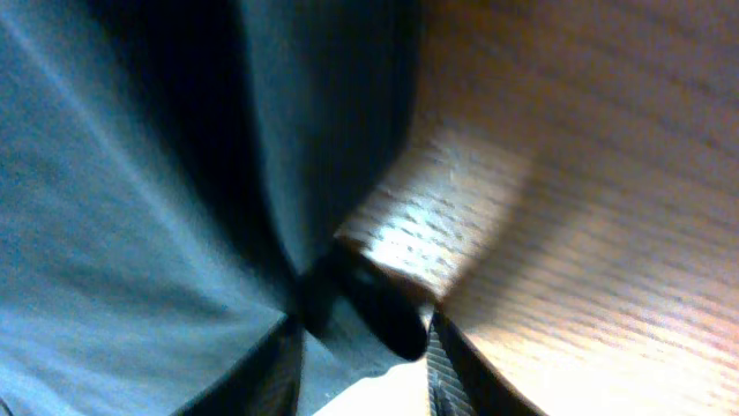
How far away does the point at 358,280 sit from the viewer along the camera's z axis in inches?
3.33

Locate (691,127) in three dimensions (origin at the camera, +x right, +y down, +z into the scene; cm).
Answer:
(4.9, -1.2, 5.6)

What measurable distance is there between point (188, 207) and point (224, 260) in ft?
0.05

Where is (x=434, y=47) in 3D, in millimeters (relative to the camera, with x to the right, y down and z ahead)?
(10, -23, 54)

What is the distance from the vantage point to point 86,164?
7.9cm

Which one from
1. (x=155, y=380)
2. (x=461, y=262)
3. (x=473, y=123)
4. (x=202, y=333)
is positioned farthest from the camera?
(x=155, y=380)

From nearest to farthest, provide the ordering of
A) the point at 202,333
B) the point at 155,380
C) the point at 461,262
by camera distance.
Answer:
the point at 461,262, the point at 202,333, the point at 155,380

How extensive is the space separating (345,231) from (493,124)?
36 millimetres

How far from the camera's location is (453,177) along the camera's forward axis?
0.220 feet

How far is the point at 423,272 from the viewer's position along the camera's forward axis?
8.4 cm

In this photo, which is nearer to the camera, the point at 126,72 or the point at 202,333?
the point at 126,72

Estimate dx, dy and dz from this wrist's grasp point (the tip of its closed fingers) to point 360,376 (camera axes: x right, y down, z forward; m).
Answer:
(-0.001, 0.014, 0.012)

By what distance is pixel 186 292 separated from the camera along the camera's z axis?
101 millimetres

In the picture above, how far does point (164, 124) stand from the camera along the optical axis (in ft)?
0.22

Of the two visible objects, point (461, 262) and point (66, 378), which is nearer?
point (461, 262)

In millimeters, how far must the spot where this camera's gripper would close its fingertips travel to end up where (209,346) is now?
52

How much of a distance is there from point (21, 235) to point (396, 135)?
10.7 cm

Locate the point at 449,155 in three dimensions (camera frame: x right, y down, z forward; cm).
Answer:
(1.4, -0.9, 6.5)

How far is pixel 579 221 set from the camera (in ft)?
0.23

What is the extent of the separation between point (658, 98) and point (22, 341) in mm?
209

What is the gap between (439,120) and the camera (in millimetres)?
61

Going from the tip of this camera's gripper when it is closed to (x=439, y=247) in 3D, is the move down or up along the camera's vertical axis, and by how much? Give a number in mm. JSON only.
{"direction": "up", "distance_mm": 26}

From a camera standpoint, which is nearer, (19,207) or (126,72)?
(126,72)

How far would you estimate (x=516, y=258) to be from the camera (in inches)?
3.03

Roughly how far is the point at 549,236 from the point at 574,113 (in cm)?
2.5

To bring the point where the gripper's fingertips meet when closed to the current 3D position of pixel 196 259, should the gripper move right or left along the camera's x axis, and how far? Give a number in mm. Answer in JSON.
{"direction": "left", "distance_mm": 40}

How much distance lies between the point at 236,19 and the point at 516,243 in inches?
2.49
